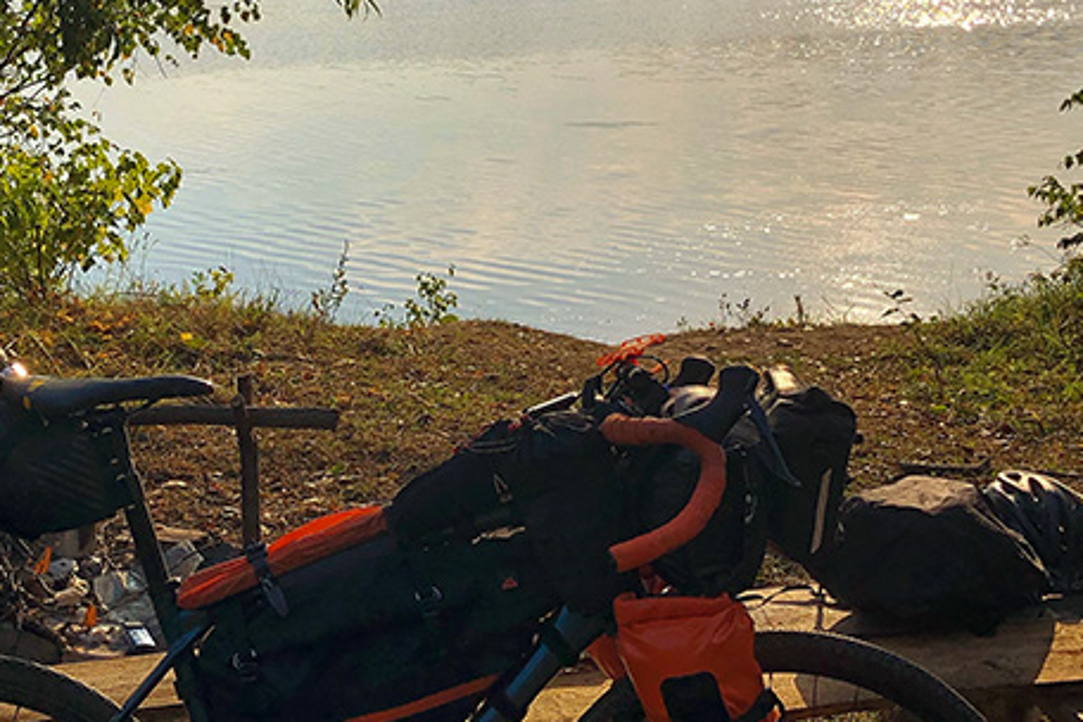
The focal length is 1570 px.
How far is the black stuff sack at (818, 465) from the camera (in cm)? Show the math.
Opposite edges: (807, 386), (809, 567)
Physical size ~ 34.9 cm
Apparent size = sqrt((809 - 807)**2 + (567 - 386)**2) = 181 px
Distance from the camera = focal length * physical size / apparent size = 1570 * 34.9 / 181 = 302.7 cm
